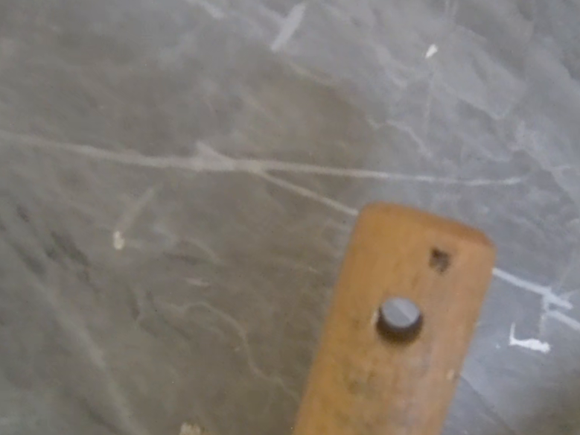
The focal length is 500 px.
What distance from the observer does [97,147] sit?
3.78 inches

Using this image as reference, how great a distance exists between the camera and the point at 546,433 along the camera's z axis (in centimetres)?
12.2

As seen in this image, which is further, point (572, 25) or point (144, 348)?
point (572, 25)

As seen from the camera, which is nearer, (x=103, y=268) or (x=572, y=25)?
(x=103, y=268)

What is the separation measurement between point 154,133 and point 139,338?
0.037m

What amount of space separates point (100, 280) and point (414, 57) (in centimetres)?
8.1

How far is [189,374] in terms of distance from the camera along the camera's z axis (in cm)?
9.8

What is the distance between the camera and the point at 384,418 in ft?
0.238

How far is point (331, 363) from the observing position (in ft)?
0.250

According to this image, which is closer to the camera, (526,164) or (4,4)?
(4,4)

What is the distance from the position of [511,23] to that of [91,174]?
4.00 inches

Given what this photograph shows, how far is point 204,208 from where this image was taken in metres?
0.101

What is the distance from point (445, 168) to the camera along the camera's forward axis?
0.118 meters

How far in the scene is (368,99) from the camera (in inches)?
4.45

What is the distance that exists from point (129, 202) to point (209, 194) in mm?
15

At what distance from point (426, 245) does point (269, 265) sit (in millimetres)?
40

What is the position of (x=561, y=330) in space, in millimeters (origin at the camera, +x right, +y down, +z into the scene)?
(70, 28, 125)

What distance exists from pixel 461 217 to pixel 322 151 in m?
0.037

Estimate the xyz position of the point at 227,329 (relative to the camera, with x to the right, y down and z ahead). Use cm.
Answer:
(-1.3, 2.2, 10.1)

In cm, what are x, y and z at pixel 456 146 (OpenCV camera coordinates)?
(3.9, -1.5, 11.9)

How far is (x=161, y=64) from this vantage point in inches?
3.96
